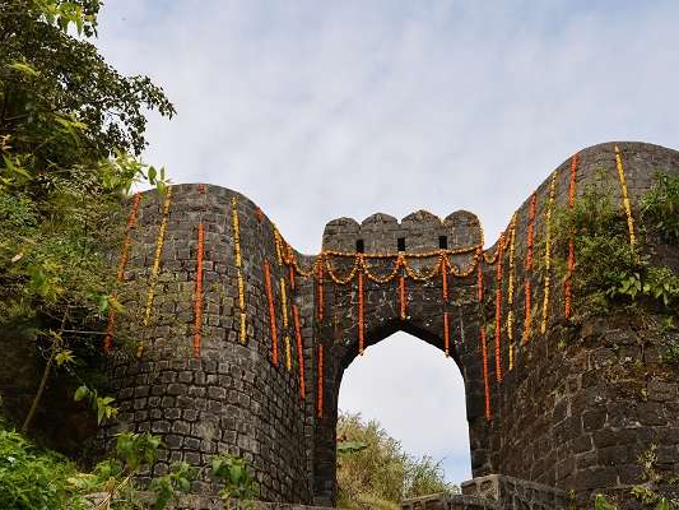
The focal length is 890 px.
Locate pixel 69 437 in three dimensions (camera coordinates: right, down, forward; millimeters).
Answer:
(-3283, 2226, 11011)

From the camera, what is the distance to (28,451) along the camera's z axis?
31.7 ft

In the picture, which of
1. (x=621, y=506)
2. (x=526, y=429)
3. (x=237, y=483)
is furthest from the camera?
(x=526, y=429)

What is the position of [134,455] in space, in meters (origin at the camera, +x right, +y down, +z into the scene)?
(-1.51, 1.48, 6.64)

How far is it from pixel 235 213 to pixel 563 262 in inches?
188

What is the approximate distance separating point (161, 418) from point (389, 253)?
551 cm

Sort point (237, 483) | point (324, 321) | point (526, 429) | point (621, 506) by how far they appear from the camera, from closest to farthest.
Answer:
point (237, 483)
point (621, 506)
point (526, 429)
point (324, 321)

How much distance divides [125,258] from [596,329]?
6305 millimetres

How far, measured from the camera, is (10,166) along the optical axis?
561 centimetres

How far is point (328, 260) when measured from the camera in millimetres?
15016

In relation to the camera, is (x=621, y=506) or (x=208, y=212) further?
(x=208, y=212)

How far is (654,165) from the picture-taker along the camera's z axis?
1134 centimetres

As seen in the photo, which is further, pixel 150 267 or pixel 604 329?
pixel 150 267

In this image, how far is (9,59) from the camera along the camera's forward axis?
36.4 feet

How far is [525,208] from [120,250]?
5.81 metres

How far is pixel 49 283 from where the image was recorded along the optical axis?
20.1ft

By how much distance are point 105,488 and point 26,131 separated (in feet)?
18.1

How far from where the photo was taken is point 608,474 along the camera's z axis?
9195 mm

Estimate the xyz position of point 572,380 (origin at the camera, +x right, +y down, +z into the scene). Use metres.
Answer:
(2.66, 1.43, 10.08)

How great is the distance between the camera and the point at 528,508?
9.29 meters

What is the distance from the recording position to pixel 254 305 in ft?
40.4

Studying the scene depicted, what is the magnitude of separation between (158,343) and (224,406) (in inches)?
47.0

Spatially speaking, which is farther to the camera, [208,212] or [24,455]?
[208,212]
